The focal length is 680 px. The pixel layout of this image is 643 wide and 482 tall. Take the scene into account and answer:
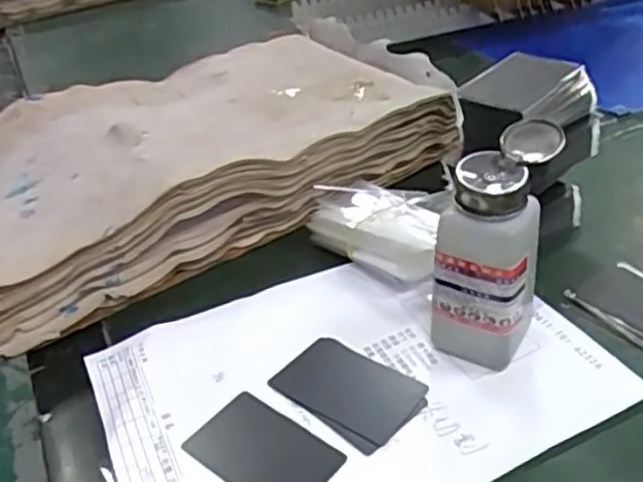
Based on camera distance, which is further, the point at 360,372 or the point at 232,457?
the point at 360,372

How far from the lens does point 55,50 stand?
3.359ft

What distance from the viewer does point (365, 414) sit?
15.73 inches

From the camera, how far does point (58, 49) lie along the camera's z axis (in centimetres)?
102.6

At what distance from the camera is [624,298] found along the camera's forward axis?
1.525 ft

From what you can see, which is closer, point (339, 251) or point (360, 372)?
point (360, 372)

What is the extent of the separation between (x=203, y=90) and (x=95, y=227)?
0.230 meters

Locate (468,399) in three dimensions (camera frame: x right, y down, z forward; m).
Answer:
(0.087, 0.094, 0.405)

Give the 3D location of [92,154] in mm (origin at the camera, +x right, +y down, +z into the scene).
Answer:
(-178, -67, 530)

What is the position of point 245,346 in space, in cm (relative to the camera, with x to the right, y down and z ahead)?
(-5.1, 7.0, 45.2)

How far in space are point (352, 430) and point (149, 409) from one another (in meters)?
0.124

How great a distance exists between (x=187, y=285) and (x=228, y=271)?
34 millimetres

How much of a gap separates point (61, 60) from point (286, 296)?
726mm

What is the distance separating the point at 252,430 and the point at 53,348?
6.69 inches

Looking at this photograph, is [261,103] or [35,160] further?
[261,103]

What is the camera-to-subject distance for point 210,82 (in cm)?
66.2

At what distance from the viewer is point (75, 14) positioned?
3.746ft

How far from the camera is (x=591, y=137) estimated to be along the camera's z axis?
501 millimetres

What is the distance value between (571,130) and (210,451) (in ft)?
1.067

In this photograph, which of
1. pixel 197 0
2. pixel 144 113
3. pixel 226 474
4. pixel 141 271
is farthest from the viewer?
pixel 197 0

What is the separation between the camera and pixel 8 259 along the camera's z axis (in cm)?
46.7

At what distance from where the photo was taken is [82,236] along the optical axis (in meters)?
0.462

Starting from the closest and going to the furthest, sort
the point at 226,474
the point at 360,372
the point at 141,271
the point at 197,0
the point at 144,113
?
the point at 226,474
the point at 360,372
the point at 141,271
the point at 144,113
the point at 197,0
